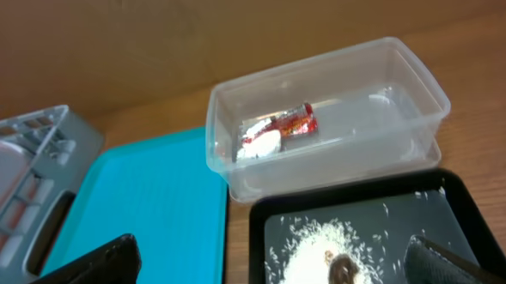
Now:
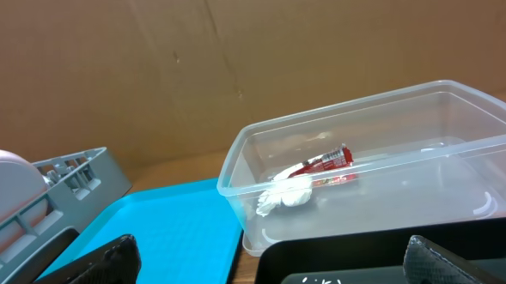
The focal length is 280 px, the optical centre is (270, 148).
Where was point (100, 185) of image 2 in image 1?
[76, 146]
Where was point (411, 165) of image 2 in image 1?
[359, 139]
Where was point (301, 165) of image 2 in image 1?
[270, 120]
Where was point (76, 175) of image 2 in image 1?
[51, 143]
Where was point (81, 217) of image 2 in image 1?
[70, 179]
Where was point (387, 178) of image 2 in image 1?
[341, 148]
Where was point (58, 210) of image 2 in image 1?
[48, 179]
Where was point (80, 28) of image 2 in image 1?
out of view
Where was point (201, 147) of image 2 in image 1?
[165, 90]
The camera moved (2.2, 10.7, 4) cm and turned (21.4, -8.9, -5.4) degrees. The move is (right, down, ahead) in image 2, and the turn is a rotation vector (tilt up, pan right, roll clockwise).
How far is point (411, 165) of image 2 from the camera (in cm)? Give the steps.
In image 1: (359, 139)
Lens distortion: small
With the camera's turn undone = (359, 139) rotated by (-21.4, 8.9, 5.4) degrees = (414, 263)
Shift in y = 263 - 165 = 98 px
Pixels from centre = 263 - 148 = 115 px
Depth = (focal length * move down - pixels from centre * move ahead) / shift = (280 * 10.7 - 115 * 4) / 98 = (2996 - 460) / 98 = 2536 / 98 = 25.9 cm
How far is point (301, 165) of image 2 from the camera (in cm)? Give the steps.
In image 1: (270, 120)
Lens distortion: small
With the camera's turn undone = (270, 120) rotated by (-21.4, 8.9, 5.4) degrees = (313, 229)
Shift in y = 229 - 165 = 64 px
Pixels from centre = 229 - 148 = 81 px
Depth = (focal length * move down - pixels from centre * move ahead) / shift = (280 * 10.7 - 81 * 4) / 64 = (2996 - 324) / 64 = 2672 / 64 = 41.8 cm
